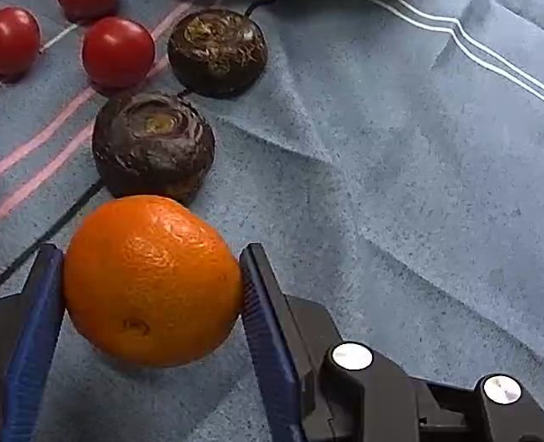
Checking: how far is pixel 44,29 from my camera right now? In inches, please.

8.7 in

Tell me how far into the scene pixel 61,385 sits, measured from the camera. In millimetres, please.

140 mm

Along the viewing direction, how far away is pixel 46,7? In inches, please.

9.0 in

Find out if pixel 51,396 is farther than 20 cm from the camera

No

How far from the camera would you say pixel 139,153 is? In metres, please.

0.169 m

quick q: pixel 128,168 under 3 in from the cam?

No

